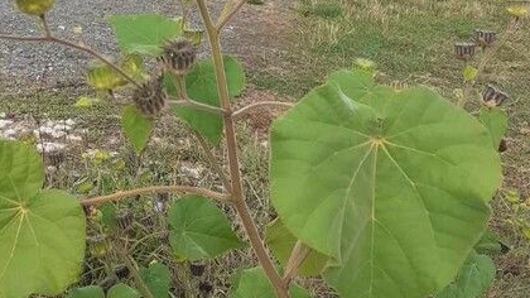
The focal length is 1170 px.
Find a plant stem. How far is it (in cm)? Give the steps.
Position in the image: (154, 191)
Endpoints: (81, 200), (229, 195)
Size in the image = sqrt((229 - 81)**2 + (200 - 195)**2) = 148 px
Real size ~ 7.8 cm
Distance = focal length * real size / size in the image = 1170 * 7.8 / 148 = 61.7 cm
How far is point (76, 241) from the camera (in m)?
0.609
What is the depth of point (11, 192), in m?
0.619
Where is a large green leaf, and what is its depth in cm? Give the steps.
Position in the image: (382, 191)
Endpoints: (312, 92), (448, 282)
Size in the image = sqrt((448 - 312)**2 + (282 - 92)**2) = 234 px
Real size ~ 11.5 cm
Distance = focal length * real size / size in the image = 1170 * 11.5 / 234 = 57.5 cm
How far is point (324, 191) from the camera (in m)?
0.575
